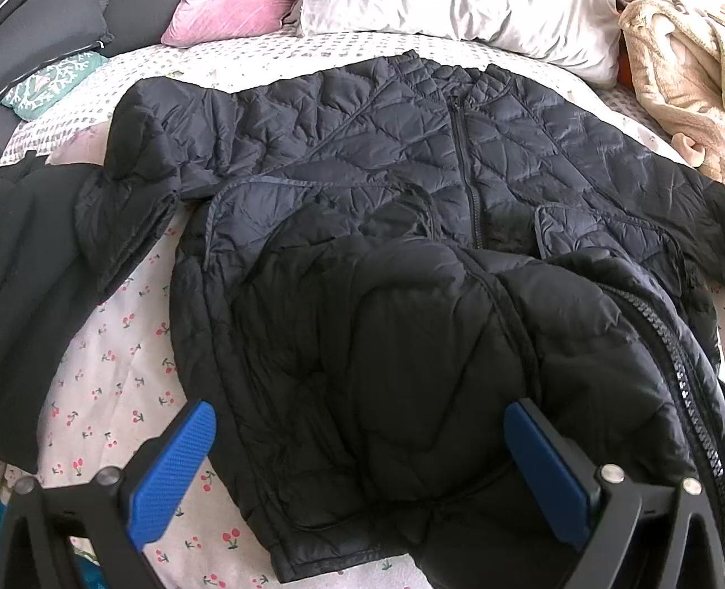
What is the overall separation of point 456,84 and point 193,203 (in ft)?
1.289

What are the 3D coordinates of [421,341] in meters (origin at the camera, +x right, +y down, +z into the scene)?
(0.025, 0.020, 0.143)

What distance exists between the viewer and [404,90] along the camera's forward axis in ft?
1.366

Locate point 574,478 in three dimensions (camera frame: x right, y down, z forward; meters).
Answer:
(0.052, 0.044, 0.063)

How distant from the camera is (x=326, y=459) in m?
0.194

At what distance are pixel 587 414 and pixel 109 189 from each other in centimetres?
39.8

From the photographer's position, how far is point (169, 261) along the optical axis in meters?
0.314

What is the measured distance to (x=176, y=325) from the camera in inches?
9.82

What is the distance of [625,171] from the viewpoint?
1.203ft

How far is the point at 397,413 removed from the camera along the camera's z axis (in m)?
0.149

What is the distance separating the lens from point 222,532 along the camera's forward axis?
0.181 meters

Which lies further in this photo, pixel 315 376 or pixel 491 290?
pixel 315 376

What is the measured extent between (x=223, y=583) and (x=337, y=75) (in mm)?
578

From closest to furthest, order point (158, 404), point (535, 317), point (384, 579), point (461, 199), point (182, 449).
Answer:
point (182, 449) < point (535, 317) < point (384, 579) < point (158, 404) < point (461, 199)

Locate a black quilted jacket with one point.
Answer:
(427,188)

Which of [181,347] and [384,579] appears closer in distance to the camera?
[384,579]

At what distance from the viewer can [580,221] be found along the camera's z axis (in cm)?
30.1

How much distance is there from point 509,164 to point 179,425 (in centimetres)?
41.6
